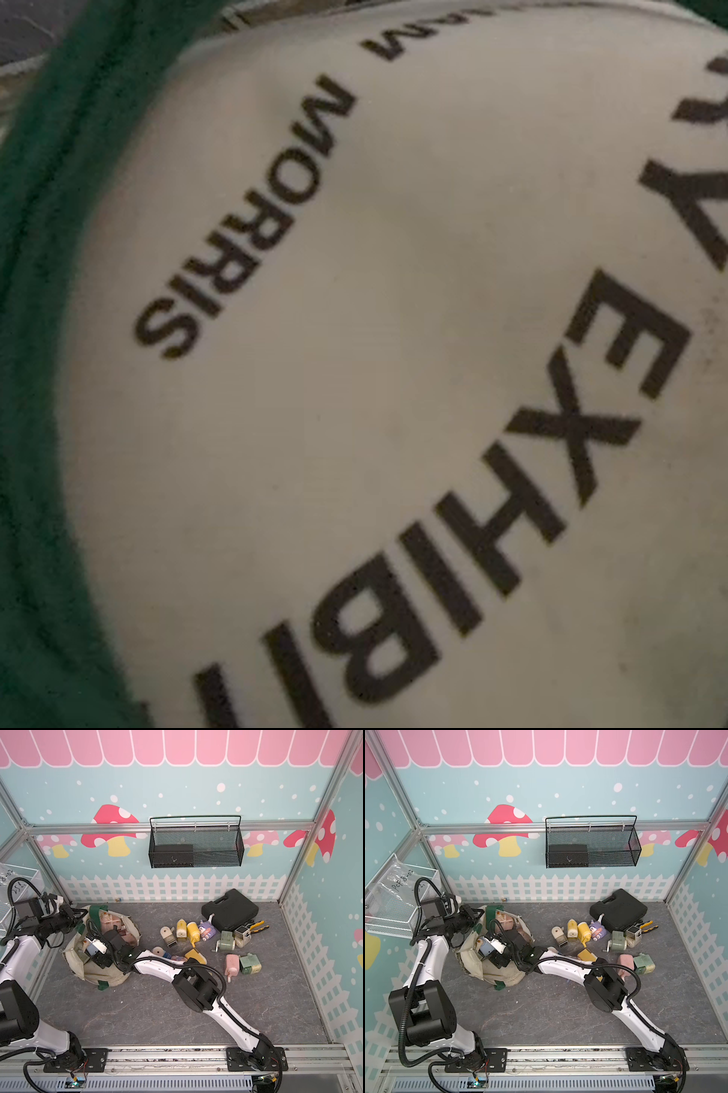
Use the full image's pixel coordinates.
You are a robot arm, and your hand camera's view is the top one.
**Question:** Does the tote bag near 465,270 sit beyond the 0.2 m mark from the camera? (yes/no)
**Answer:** no

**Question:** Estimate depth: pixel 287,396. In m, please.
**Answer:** It's 0.129 m away.

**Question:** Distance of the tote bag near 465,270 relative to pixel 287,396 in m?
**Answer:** Estimated: 0.025 m.

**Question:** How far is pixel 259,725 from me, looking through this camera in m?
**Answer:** Estimated at 0.119 m.

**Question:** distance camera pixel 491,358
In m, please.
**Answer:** It's roughly 0.122 m from the lens.

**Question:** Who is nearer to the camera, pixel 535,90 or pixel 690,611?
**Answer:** Pixel 690,611, I think.

